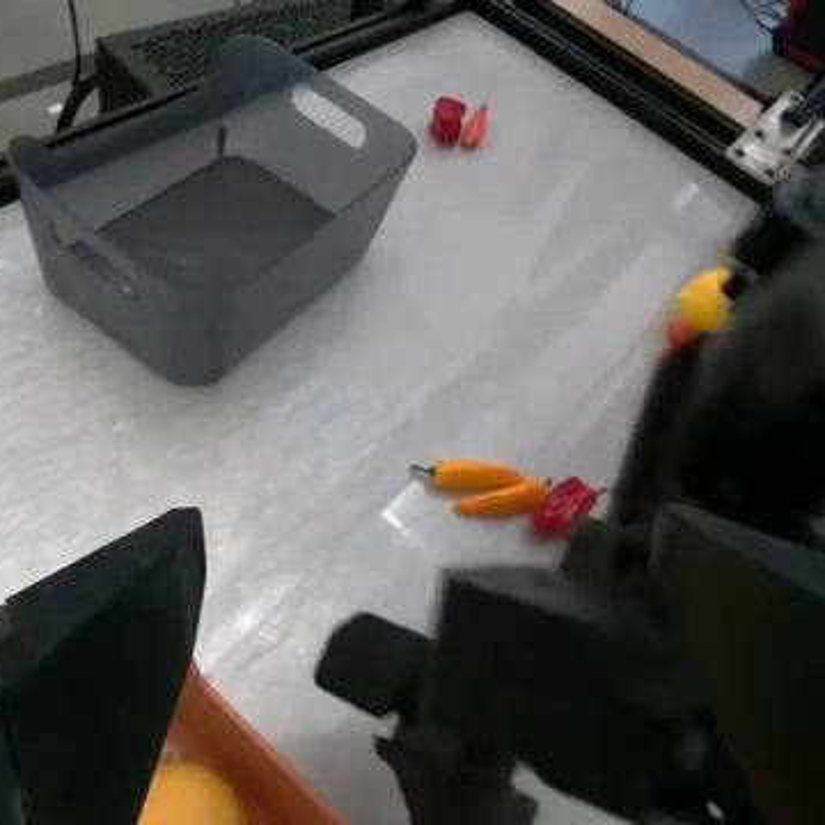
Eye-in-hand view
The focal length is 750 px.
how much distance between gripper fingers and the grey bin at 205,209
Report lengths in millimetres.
404mm
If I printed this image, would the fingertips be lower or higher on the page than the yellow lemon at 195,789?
higher
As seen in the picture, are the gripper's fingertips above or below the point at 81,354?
below
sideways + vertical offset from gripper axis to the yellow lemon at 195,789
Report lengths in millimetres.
left 64mm; down 143mm
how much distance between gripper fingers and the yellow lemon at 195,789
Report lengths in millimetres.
181mm
